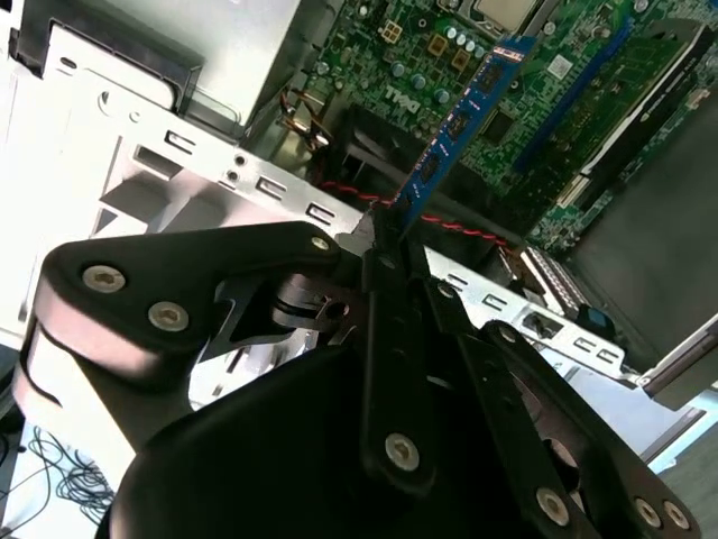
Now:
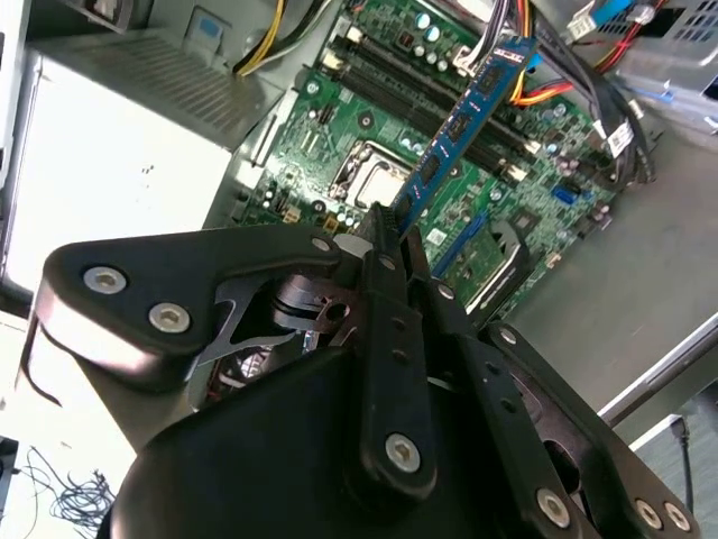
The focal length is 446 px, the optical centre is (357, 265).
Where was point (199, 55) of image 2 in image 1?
out of view
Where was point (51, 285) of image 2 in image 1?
on the gripper
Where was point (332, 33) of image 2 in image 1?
out of view
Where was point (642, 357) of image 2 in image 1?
out of view
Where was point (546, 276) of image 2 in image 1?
[684, 124]
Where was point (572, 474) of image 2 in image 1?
on the gripper
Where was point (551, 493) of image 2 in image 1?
on the gripper
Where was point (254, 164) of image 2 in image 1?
out of view
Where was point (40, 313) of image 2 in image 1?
on the gripper
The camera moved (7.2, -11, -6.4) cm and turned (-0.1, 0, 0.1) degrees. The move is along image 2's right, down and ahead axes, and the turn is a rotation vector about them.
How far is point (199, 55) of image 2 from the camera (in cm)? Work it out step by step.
Match in image 1: out of view, so can't triangulate
Depth by eye: about 27.8 cm
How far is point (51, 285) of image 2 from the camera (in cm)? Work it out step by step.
Match in image 1: it moves with the camera, so can't triangulate
Depth by eye: about 6.9 cm
